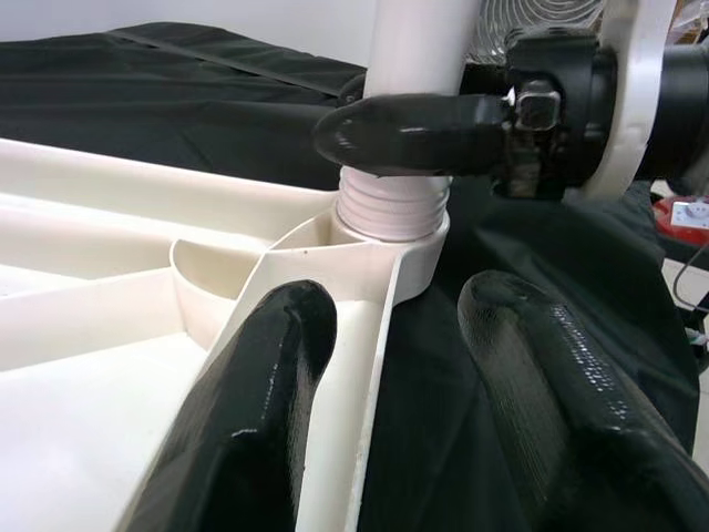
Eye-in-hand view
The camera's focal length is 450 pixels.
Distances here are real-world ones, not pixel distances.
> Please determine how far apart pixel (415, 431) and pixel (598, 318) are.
12.7 centimetres
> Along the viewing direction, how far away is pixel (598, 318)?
22.7 centimetres
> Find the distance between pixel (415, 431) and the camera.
15.8 centimetres
